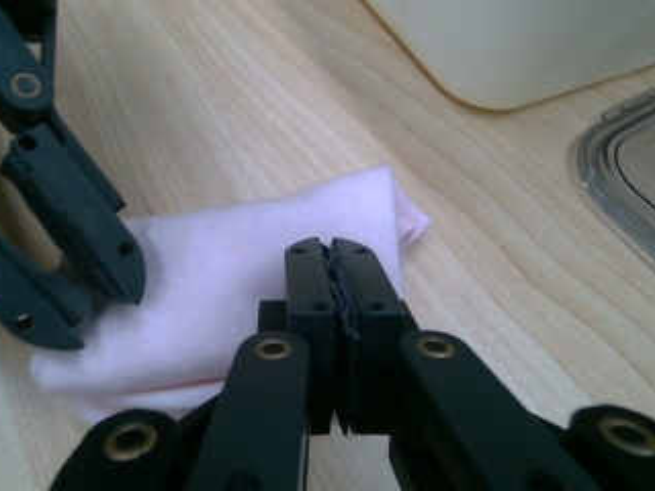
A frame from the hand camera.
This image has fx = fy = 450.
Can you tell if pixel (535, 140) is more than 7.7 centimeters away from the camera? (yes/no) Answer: Yes.
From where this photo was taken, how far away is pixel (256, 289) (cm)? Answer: 9.6 centimeters.
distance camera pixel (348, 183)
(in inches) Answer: 4.2 inches.
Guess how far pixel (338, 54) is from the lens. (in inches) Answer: 7.5 inches.
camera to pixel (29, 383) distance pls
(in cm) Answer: 10.3 centimeters.
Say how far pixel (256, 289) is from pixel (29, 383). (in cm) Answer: 6.3 centimeters.
